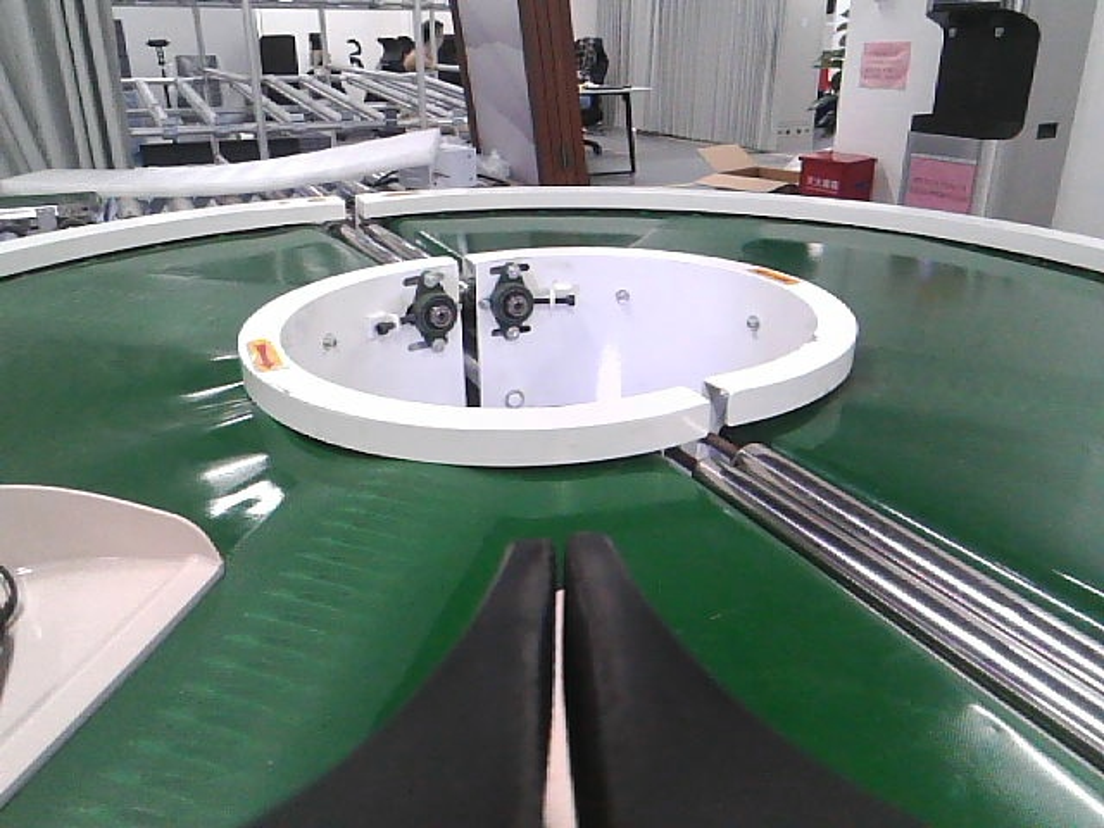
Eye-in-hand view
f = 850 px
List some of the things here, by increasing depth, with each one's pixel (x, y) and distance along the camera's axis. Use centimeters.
metal rod: [1058, 699], 43.4 cm
metal rod: [961, 583], 52.8 cm
metal rod: [357, 238], 145.0 cm

